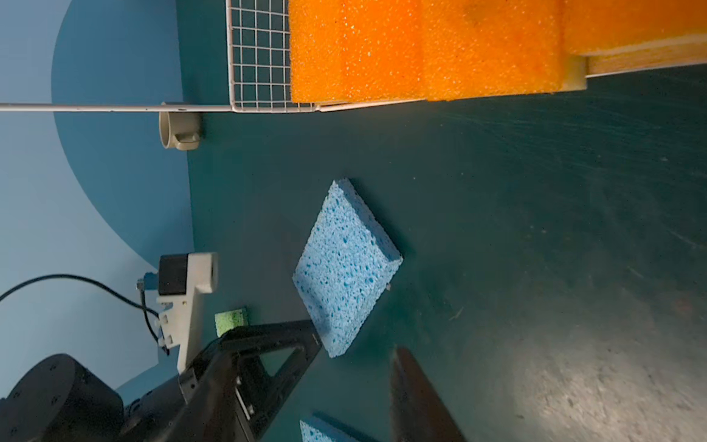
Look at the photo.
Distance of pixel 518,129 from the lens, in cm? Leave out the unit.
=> 21.3
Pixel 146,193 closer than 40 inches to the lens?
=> Yes
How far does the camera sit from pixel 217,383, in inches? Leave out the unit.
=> 3.5
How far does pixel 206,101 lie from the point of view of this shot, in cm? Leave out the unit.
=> 57.2
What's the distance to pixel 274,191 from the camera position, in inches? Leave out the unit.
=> 17.0
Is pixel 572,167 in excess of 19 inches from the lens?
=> No
